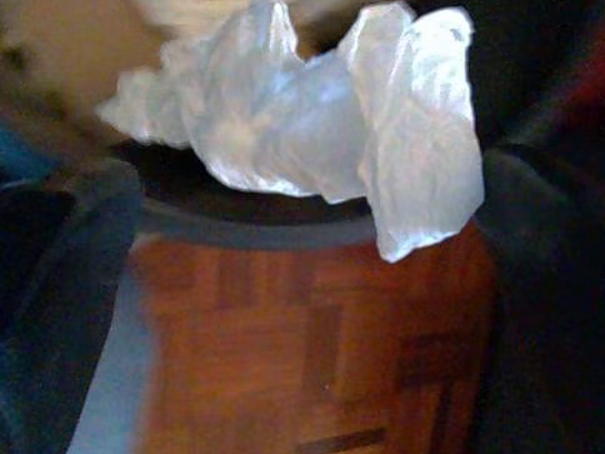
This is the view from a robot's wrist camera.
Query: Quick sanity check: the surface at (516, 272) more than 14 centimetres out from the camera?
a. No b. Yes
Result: a.
